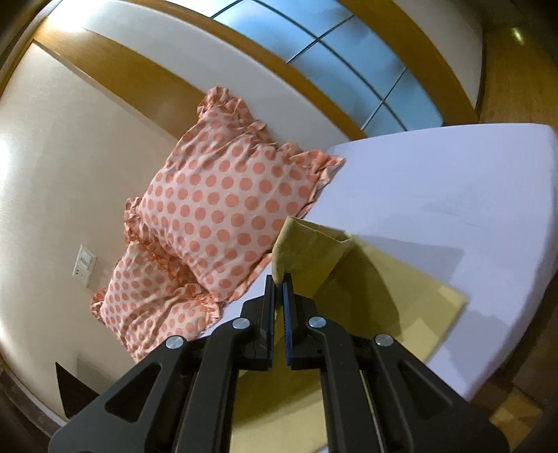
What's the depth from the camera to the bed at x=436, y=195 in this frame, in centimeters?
18.0 centimeters.
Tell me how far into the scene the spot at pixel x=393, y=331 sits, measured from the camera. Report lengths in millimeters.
138 millimeters.
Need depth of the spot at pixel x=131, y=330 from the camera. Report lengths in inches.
21.1 inches.
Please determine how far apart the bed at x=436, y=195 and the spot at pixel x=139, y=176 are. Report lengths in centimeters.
72.0 centimeters.
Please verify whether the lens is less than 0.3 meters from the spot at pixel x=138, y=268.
No.
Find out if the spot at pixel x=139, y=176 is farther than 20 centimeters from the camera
Yes.
